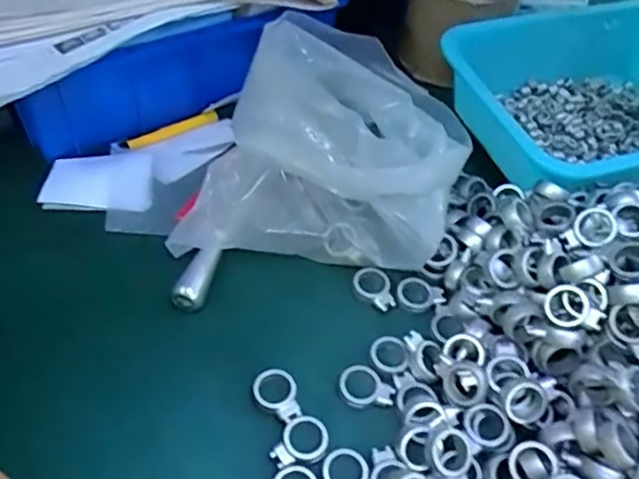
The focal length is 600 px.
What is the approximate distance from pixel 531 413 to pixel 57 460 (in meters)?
0.290

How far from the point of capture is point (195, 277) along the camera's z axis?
0.399 meters

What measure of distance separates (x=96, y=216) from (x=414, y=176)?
24.3 centimetres

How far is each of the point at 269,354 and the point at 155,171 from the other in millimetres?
191

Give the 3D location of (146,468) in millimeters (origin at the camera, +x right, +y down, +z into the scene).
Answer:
(-105, 138, 364)

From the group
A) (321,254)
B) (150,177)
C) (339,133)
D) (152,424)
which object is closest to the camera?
(339,133)

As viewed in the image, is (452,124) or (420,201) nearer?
(420,201)

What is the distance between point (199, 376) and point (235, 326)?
0.129 ft

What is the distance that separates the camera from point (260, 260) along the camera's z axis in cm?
42.1

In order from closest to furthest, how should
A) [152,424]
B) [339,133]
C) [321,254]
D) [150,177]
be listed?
1. [339,133]
2. [152,424]
3. [321,254]
4. [150,177]

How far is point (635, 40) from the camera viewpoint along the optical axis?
0.629 m

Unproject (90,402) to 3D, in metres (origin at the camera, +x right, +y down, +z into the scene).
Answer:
(-0.149, 0.106, 0.393)

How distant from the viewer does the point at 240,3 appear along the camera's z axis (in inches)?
18.38

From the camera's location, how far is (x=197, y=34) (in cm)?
47.1

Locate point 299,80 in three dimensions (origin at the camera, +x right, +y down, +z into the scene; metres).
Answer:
(-0.014, -0.107, 0.407)

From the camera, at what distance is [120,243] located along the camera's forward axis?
43.7 cm

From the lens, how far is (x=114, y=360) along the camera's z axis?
404 mm

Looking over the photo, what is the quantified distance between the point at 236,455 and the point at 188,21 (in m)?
0.314

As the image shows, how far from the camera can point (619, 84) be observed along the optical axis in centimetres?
59.3

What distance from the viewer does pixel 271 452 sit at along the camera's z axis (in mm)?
343

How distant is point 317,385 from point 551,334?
14.4cm

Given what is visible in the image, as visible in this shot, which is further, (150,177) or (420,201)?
(150,177)

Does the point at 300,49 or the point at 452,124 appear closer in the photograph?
the point at 300,49
